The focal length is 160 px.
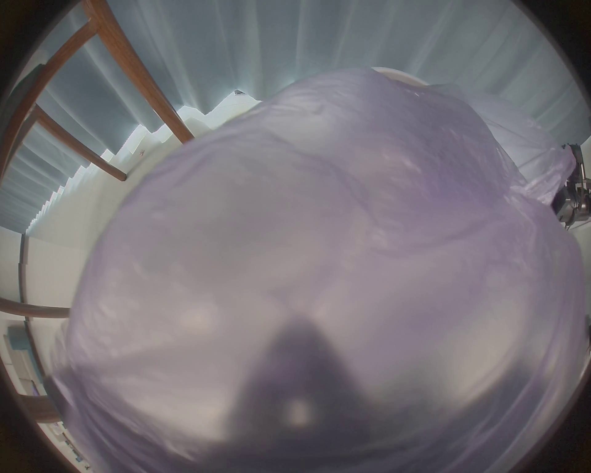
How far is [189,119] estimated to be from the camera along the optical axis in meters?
0.386

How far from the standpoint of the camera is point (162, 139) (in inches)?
14.50

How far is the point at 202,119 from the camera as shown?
0.384 meters

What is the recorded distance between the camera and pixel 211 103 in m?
0.332

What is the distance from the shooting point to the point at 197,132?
0.372 metres

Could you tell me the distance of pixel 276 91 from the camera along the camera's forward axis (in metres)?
0.345

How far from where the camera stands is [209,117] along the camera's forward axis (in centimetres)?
38.4

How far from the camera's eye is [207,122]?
380 mm

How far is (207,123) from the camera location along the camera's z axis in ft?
1.244
